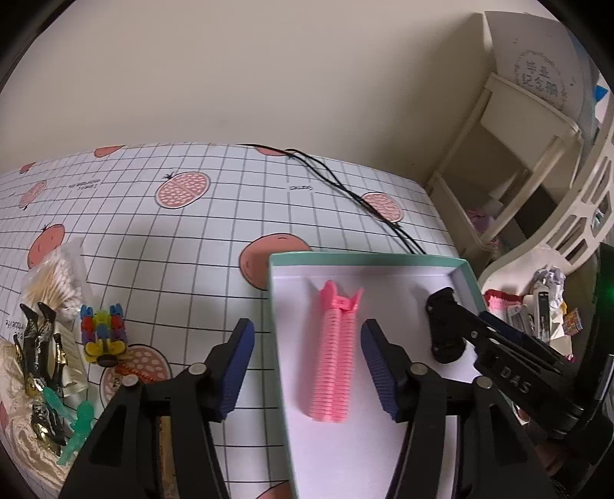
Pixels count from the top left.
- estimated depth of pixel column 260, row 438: 5.1 in
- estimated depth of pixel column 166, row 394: 2.5 in
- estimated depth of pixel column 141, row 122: 11.7 in
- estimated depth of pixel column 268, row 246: 8.8 in
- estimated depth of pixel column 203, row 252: 7.9 in
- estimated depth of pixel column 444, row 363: 6.9 in
